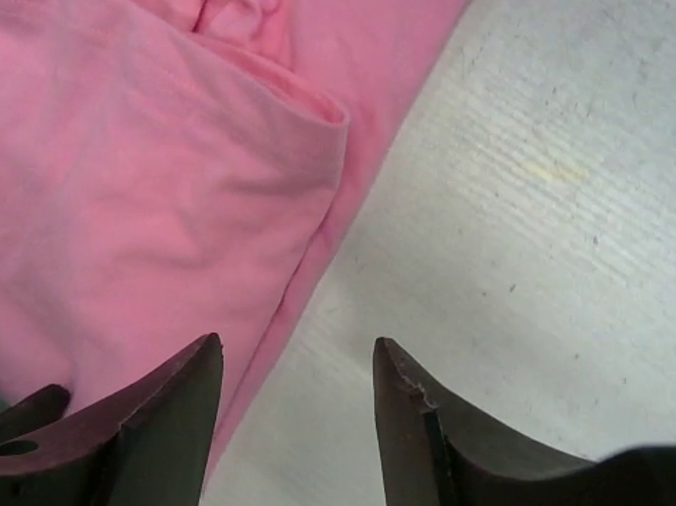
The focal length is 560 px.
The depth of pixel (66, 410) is 0.23m.
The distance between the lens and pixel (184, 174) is 0.21m.
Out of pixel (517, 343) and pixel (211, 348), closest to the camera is pixel (211, 348).
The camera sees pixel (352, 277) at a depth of 0.23m.
